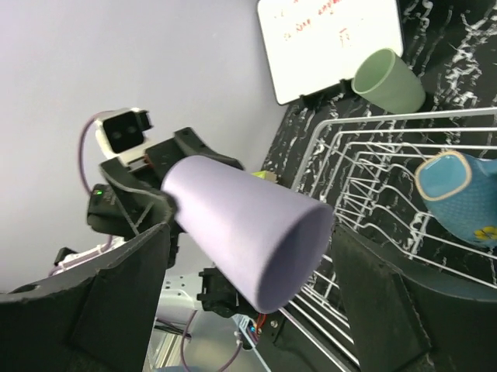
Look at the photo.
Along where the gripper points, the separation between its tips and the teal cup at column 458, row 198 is 9.3 centimetres.
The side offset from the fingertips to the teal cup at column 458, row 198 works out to 19.5 centimetres right.
